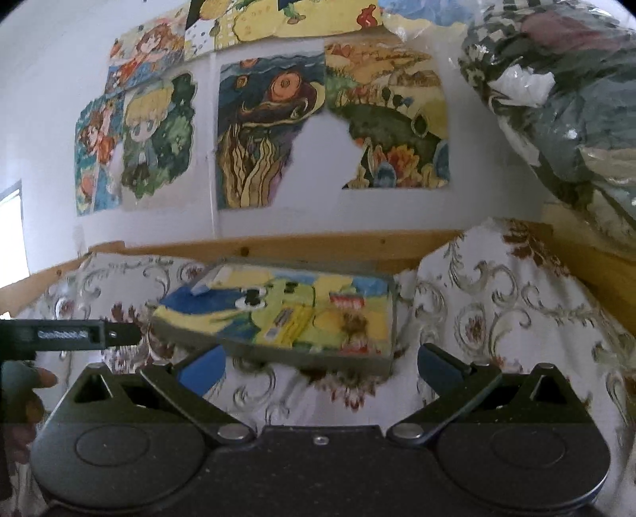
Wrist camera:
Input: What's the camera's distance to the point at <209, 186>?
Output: ~64.9 centimeters
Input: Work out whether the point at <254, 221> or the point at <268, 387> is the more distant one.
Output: the point at <254, 221>
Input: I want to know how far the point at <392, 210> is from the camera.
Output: ~62.3 centimeters
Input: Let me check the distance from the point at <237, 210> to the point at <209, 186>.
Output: ~9.4 centimeters
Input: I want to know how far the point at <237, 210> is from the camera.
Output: ~65.9 centimeters
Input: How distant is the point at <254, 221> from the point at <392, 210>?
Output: ~31.1 centimeters
